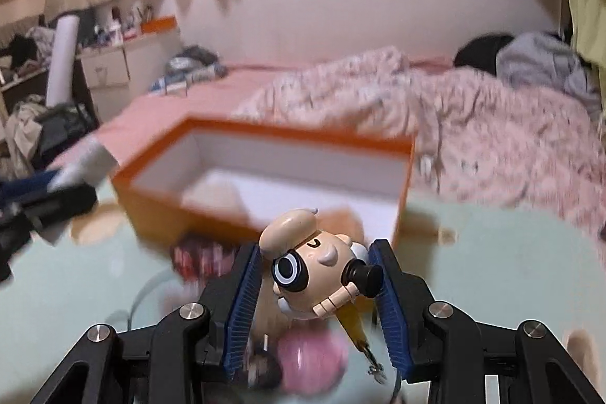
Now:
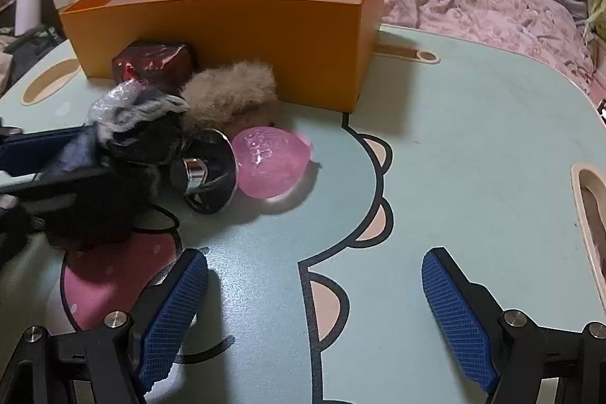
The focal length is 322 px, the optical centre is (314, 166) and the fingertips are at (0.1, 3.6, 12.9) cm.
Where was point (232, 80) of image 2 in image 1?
[282, 307]
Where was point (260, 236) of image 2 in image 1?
out of view
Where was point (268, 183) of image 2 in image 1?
[310, 385]
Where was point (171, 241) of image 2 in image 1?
out of view
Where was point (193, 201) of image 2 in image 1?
[253, 388]
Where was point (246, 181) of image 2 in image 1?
[291, 381]
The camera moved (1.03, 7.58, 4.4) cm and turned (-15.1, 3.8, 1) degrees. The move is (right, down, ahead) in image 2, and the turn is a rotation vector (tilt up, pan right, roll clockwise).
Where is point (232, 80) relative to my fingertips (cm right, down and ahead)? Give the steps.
In image 1: (282, 307)
Lens distortion: too large to triangulate
Depth by eye: about 15.3 cm
Right of the camera: about -4.1 cm
Down from the camera: about -4.3 cm
Offset = (right, down, depth) - fingertips = (-4.1, -4.3, 15.3) - (0.1, 3.6, 12.9) = (-4.2, -7.9, 2.4) cm
Would closing now pinch that exact spot? no
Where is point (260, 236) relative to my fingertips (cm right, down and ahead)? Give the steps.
In image 1: out of view, so can't triangulate
Depth by eye: about 13.0 cm
Right of the camera = (x - centre x) * depth / focal length = (260 - 314) * 13.0 / 322 = -2.2 cm
Down from the camera = (y - centre y) * depth / focal length = (236 - 166) * 13.0 / 322 = 2.8 cm
Offset = (right, down, depth) - fingertips = (-2.2, 2.8, 13.0) - (0.1, 3.6, 12.9) = (-2.3, -0.8, 0.1) cm
Would closing now pinch that exact spot? maybe
